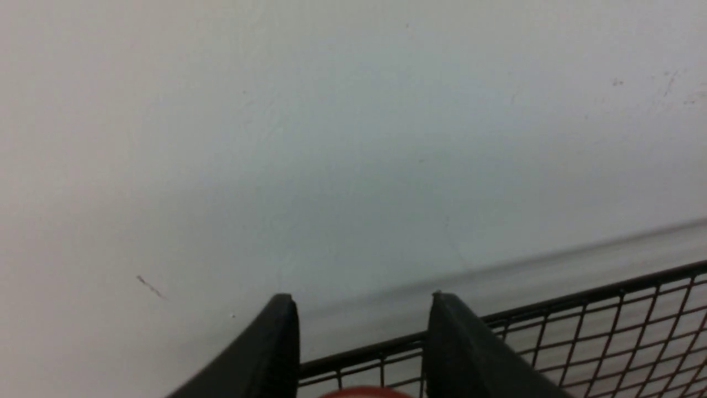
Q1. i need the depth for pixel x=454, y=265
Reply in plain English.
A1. Roughly 188mm.

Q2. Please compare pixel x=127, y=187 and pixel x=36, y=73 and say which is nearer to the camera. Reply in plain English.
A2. Pixel x=36, y=73 is nearer.

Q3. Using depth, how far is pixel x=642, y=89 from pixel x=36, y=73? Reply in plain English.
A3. Best guess: 170mm.

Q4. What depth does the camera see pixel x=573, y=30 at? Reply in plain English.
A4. 139mm, roughly.

